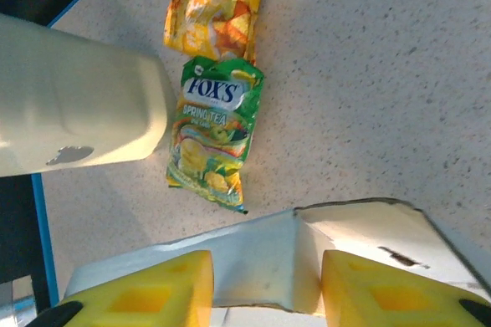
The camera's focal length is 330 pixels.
From the green packet, is the gripper toward the left or right edge of the image?
Answer: right
In the wrist camera image, which vertical direction is the green packet from the snack bag at (212, 14)? Reply with down or up.
Answer: down
In the frame, are the gripper jaws left or right of the snack bag at (212, 14)?
Answer: right
